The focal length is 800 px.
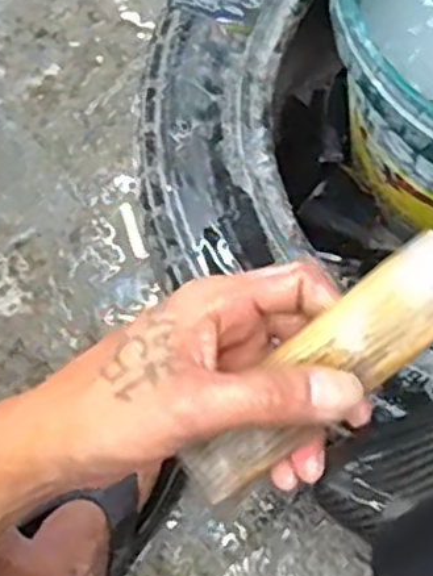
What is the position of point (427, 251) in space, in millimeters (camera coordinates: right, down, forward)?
(83, -14, 309)

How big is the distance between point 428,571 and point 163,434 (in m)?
0.12

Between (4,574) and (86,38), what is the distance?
56.2 centimetres

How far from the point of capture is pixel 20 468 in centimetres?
33.0

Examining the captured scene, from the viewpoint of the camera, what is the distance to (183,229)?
1.833 ft

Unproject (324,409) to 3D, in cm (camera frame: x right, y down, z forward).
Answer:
(4.2, 4.6, 31.4)

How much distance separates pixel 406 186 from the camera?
60.8 centimetres

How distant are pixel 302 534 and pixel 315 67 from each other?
1.466 feet

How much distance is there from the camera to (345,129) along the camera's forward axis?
0.74 metres

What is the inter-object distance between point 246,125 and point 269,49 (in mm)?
73

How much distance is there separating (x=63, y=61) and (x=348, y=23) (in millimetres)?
482

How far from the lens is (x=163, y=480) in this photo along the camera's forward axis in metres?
0.70

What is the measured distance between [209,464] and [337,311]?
9.0 cm

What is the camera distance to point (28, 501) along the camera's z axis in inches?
13.60

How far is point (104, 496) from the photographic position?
26.25 inches

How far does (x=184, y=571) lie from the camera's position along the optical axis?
2.346 ft

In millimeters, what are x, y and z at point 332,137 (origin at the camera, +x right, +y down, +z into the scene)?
(110, -144, 746)

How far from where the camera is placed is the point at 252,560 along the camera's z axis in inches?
27.93
